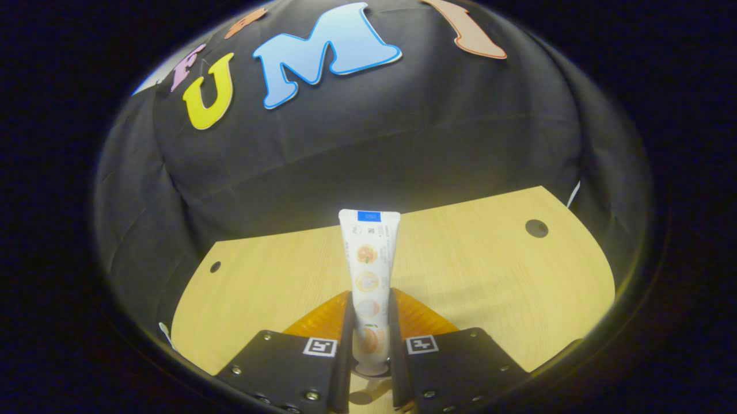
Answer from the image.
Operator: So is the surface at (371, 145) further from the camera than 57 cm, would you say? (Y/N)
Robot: N
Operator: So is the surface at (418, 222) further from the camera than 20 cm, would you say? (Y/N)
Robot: Y
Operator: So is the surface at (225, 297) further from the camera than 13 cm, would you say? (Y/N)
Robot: Y
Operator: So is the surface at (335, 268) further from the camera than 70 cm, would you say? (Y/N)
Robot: N
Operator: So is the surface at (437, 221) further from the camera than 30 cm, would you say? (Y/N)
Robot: Y
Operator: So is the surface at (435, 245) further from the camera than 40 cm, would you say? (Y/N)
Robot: N
